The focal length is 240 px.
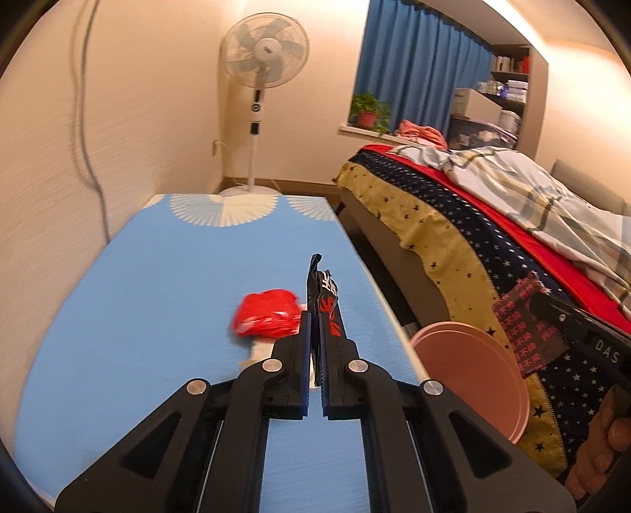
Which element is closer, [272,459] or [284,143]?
[272,459]

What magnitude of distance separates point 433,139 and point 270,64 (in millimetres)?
1316

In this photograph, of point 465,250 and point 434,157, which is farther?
point 434,157

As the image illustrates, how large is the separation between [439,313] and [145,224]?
0.673 metres

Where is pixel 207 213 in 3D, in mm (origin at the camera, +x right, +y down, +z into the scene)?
(-235, -96, 482)

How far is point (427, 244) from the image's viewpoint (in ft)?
1.855

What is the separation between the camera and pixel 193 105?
67.4cm

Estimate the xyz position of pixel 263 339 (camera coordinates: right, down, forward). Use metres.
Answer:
(-0.055, 0.086, 0.241)

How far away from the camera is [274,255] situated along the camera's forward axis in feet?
1.287

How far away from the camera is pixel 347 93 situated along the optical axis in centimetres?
129.0

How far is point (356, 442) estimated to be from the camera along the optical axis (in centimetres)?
16.8

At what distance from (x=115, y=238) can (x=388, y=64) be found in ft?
7.942

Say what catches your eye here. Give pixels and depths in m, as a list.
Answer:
- blue table [158,283]: 0.288 m
- pink bin [474,371]: 0.353 m

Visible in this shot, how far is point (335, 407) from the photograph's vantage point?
0.202 ft

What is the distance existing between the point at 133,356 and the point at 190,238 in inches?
9.92

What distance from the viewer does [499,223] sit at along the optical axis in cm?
37.9

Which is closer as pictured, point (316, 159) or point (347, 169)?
point (347, 169)

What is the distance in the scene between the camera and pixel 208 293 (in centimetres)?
29.6
